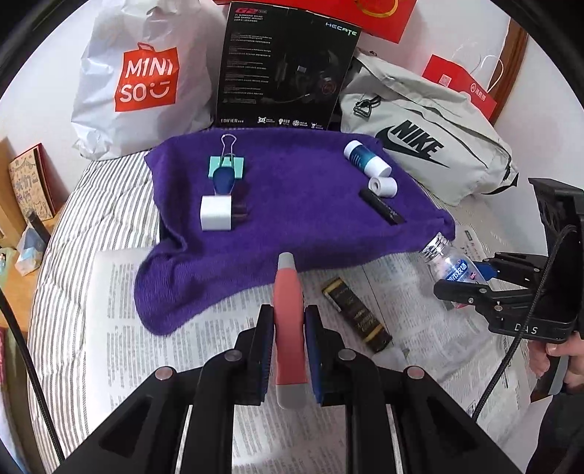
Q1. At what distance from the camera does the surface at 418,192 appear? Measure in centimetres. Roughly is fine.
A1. 29 cm

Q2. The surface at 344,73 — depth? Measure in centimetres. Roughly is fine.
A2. 31 cm

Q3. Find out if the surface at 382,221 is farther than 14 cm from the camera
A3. yes

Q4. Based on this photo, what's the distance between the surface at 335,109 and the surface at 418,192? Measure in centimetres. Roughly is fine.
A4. 25 cm

